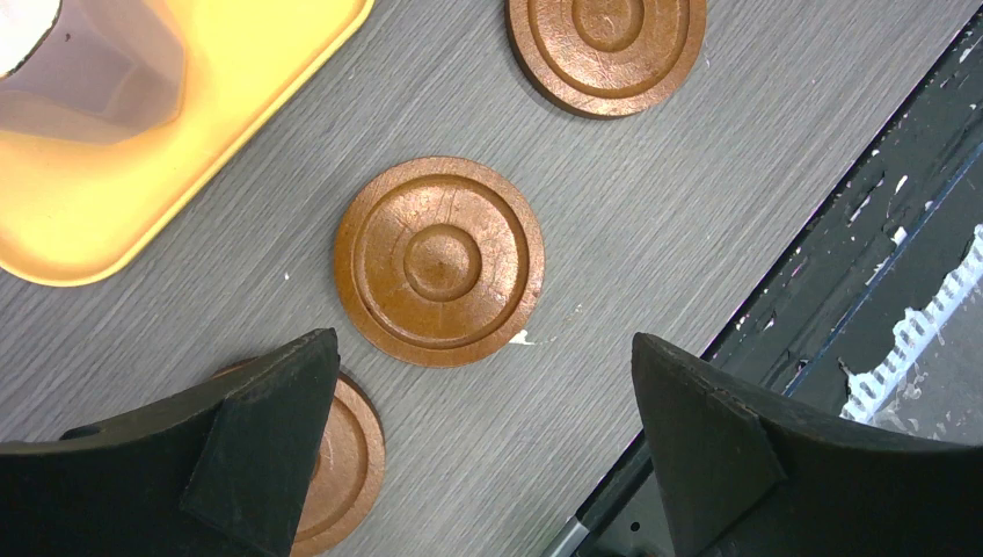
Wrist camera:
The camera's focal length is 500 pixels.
The distance from the orange-yellow tray at (90, 197) to the wooden coaster at (438, 246) is 16.3 cm.
The physical width of the wooden coaster at (438, 246) comes out to 10.8 cm.
